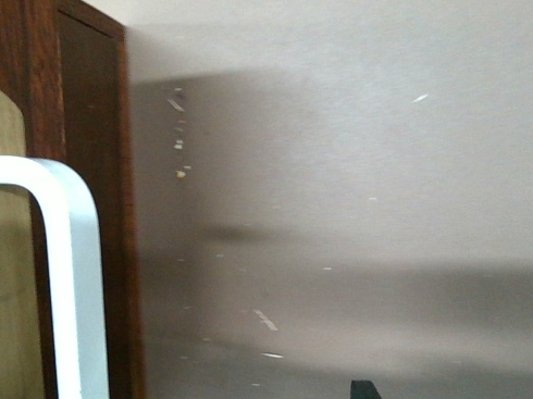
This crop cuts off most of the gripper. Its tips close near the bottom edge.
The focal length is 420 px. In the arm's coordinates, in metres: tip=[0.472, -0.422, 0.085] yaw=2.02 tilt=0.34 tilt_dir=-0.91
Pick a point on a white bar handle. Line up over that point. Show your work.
White bar handle: pixel (83, 319)
Where the gripper would land: (286, 318)
Error right in the picture ~ -0.018 m
Error up in the picture ~ 0.048 m
Picture right, in the arm's axes = (cos(yaw), sin(yaw)) = (cos(2.02), sin(2.02)) = (-0.434, 0.901)
Picture up, in the arm's axes = (-sin(yaw), cos(yaw)) = (-0.901, -0.434)
Move = error right * picture right + error up * picture up = -0.018 * (-0.434, 0.901) + 0.048 * (-0.901, -0.434) = (-0.035, -0.037) m
New position = tip + move = (0.472, -0.422) + (-0.035, -0.037) = (0.437, -0.459) m
Distance to move = sqrt((-0.035)**2 + (-0.037)**2) = 0.051 m
Lined up to begin with (within 0.02 m)? 0.051 >= 0.02, so no
